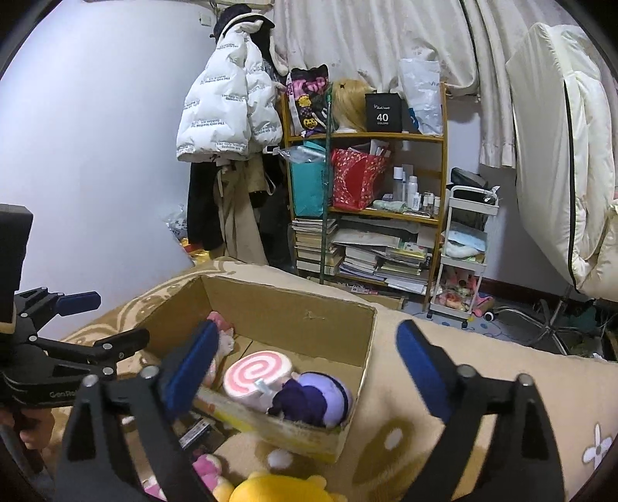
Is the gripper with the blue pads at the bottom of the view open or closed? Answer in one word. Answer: Open
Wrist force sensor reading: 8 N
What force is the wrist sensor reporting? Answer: 8 N
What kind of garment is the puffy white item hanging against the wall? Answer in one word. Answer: Jacket
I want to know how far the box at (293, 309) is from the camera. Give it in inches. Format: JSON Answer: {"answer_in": 11.1}
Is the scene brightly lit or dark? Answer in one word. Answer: Bright
